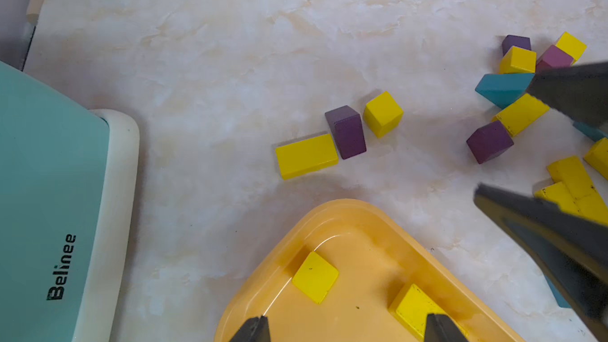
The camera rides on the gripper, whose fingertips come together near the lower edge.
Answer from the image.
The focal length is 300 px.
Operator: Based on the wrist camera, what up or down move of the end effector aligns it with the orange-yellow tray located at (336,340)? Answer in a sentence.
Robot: You need 6.3 inches down.
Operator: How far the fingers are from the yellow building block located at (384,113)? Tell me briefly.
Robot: Looks like 9.7 inches.
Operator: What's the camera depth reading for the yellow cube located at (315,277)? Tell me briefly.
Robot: Maybe 9.9 inches.
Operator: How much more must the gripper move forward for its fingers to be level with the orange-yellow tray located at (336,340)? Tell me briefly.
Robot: 4.2 inches from the fingertips.
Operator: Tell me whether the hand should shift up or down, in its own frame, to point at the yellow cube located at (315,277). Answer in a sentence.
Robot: Go down.
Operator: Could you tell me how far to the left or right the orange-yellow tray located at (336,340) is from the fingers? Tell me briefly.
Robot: Looks like 0.3 inches to the left.
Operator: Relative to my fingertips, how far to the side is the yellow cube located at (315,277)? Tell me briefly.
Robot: Something like 0.9 inches to the left.
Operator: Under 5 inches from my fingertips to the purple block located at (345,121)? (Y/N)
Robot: N
